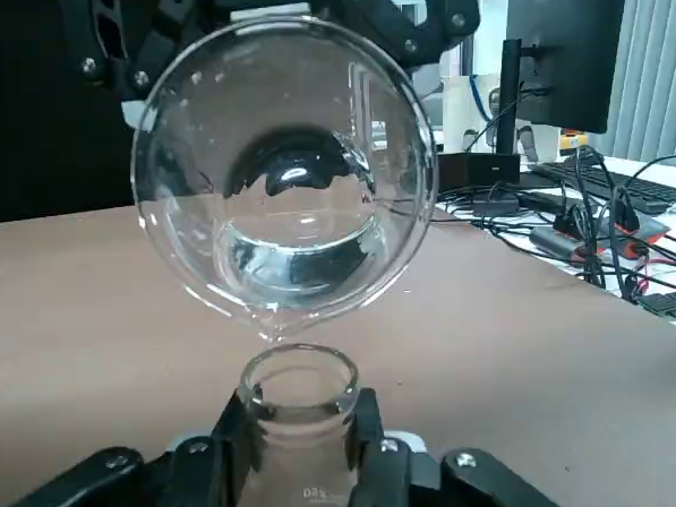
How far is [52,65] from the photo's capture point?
3.360 feet

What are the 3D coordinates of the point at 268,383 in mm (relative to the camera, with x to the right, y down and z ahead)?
(-24, 44, 148)

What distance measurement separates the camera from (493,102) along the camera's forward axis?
134.5 cm

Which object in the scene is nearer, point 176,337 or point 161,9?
point 161,9

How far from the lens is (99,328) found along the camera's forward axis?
20.56 inches

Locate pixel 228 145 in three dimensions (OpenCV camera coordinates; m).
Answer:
(-0.048, -0.047, 0.191)

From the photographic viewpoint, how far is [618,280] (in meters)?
0.533

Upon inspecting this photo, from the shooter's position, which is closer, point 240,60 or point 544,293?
point 240,60

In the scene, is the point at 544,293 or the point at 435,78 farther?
the point at 544,293

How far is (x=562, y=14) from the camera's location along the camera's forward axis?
3.003 feet

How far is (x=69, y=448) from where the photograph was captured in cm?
33.8

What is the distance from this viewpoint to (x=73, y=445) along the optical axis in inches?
13.41

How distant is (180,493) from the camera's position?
0.085m

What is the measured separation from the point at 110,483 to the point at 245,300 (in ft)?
0.301

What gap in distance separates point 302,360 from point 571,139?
153.7 cm

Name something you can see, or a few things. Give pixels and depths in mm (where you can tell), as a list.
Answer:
- beaker [285,172]
- flask [298,410]: 124 mm

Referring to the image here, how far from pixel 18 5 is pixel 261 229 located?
1170 mm

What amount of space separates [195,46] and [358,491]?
175 mm
